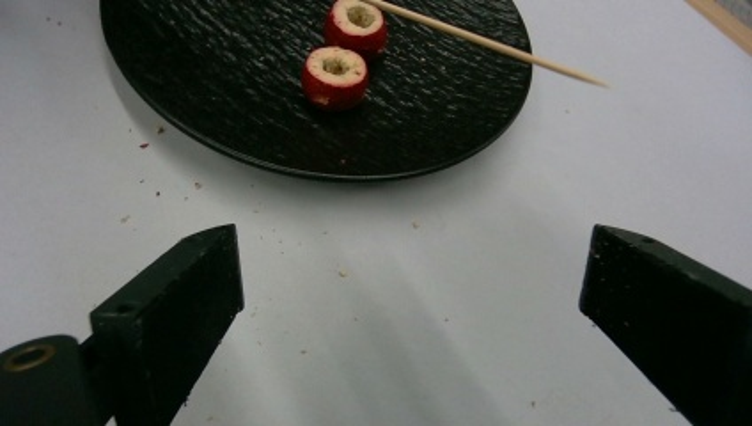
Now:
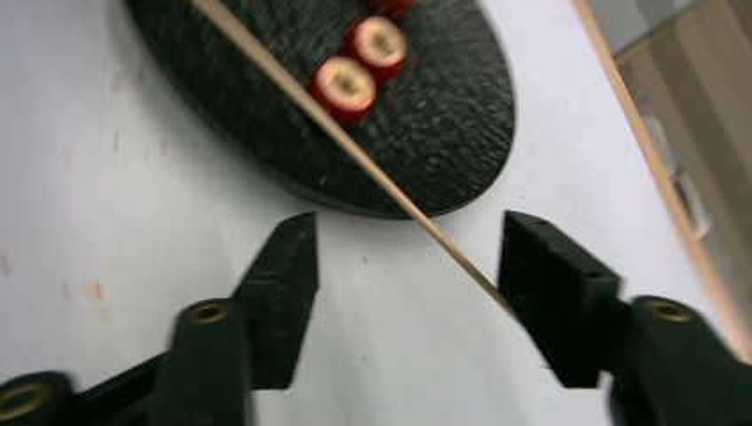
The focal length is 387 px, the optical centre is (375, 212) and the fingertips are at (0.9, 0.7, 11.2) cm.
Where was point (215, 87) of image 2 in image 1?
[222, 110]
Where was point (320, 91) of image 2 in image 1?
[314, 83]
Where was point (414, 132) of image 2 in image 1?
[422, 88]
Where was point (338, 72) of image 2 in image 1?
[324, 61]
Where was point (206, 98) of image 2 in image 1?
[214, 126]
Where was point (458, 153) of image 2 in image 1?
[476, 91]
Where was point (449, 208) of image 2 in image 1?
[482, 145]
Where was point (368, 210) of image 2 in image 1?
[396, 174]
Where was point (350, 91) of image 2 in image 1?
[342, 73]
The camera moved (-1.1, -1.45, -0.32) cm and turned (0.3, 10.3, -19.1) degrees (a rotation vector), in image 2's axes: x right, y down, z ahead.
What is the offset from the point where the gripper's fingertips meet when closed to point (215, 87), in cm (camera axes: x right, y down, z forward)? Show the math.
Same point in image 1: (222, 110)
Lens distortion: small
Corrected for the turn = (222, 110) rotated by (-0.3, -10.3, 19.1) degrees = (183, 43)
Shift in y = 43 − 87 = -44 px
Pixels from centre = 43 − 212 = -169 px
Depth = (focal length × move down − pixels from centre × move ahead) / shift = (387 × (-1.45) − (-169) × (-0.32)) / (-44) = (-561.15 − 54.08) / (-44) = -615.23 / (-44) = 14.0 cm
Right of the camera = (x − centre x) × depth / focal length = (215 − 375) × 14.0 / 387 = -5.8 cm
Down from the camera = (y − centre y) × depth / focal length = (87 − 212) × 14.0 / 387 = -4.5 cm
From the fingertips = (right, down, depth) − fingertips = (-5.8, -4.5, 14.0) − (0.9, 0.7, 11.2) = (-6.7, -5.2, 2.8) cm
Would the fingertips close on that exact spot? no
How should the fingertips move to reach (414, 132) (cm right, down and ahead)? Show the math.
Same point in image 1: (422, 88)
Lens distortion: small
Corrected for the turn = (422, 88) rotated by (-0.3, -10.3, 19.1) degrees = (390, 102)
Shift in y = 102 − 132 = -30 px
Pixels from centre = 102 − 212 = -110 px
Depth = (focal length × move down − pixels from centre × move ahead) / shift = (387 × (-1.45) − (-110) × (-0.32)) / (-30) = (-561.15 − 35.2) / (-30) = -596.35 / (-30) = 19.9 cm
Right of the camera = (x − centre x) × depth / focal length = (414 − 375) × 19.9 / 387 = 2.0 cm
Down from the camera = (y − centre y) × depth / focal length = (132 − 212) × 19.9 / 387 = -4.1 cm
From the fingertips = (right, down, depth) − fingertips = (2.0, -4.1, 19.9) − (0.9, 0.7, 11.2) = (1.1, -4.8, 8.7) cm
Would the fingertips close on that exact spot? no
